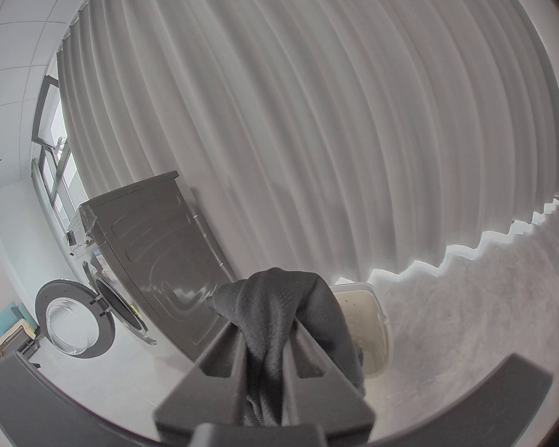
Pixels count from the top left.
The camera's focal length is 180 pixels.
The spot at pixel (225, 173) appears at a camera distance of 742 mm.
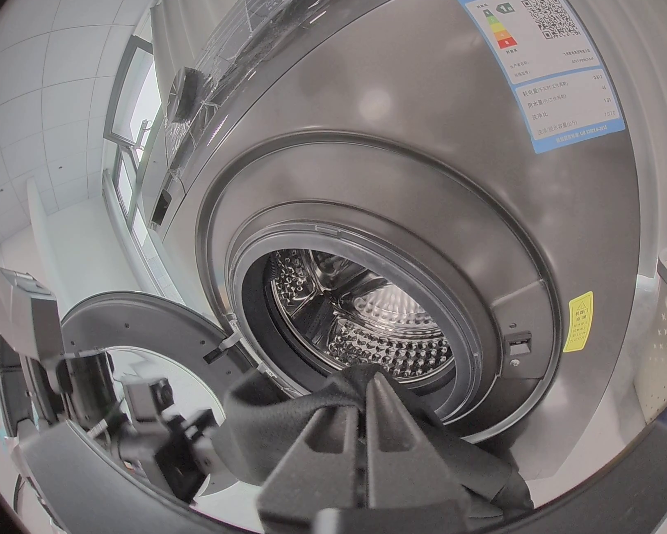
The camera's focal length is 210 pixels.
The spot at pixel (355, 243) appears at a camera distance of 153 mm.
